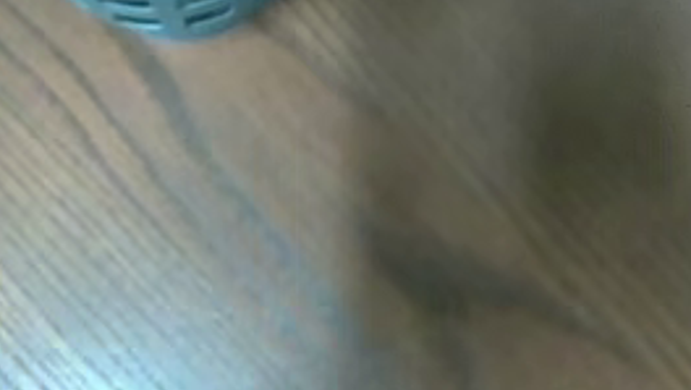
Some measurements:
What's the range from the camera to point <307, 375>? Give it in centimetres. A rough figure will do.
Approximately 33 centimetres.
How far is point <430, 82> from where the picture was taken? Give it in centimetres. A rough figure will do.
Somewhere near 35 centimetres.
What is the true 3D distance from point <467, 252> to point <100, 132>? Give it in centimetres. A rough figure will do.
Estimated: 15 centimetres.
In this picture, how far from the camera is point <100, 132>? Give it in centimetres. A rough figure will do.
Approximately 34 centimetres.
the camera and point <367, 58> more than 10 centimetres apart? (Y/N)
Y
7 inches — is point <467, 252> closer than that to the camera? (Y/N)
N
